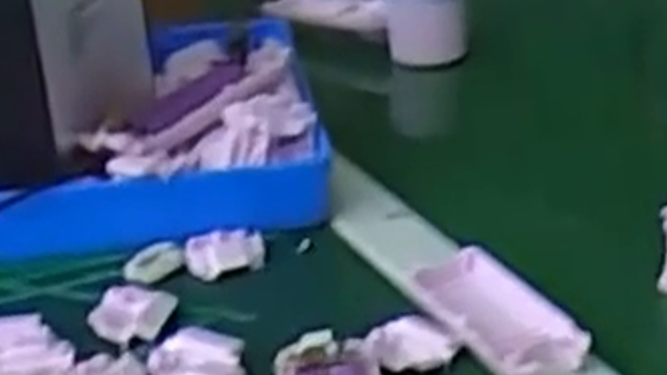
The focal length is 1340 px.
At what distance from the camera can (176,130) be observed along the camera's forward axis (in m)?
0.72

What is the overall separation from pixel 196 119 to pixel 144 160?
0.150 feet

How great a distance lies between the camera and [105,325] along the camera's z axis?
62.5 centimetres

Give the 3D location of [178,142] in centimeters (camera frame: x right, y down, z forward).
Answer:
(-8.2, -2.4, 71.7)

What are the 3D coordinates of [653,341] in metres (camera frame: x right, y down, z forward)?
(0.169, 0.081, 0.697)

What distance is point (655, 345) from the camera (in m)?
0.69

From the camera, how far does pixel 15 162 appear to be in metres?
0.71

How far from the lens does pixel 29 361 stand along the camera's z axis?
592 millimetres

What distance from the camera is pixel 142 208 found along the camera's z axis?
0.68m

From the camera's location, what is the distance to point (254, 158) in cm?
71.1

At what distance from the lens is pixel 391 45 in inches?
36.93

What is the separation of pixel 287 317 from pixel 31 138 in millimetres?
167

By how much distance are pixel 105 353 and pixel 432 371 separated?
14.6 cm

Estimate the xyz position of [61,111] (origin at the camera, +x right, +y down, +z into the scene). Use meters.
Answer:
(-0.140, -0.039, 0.700)

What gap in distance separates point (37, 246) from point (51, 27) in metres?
0.11

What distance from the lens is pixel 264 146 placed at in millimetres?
709
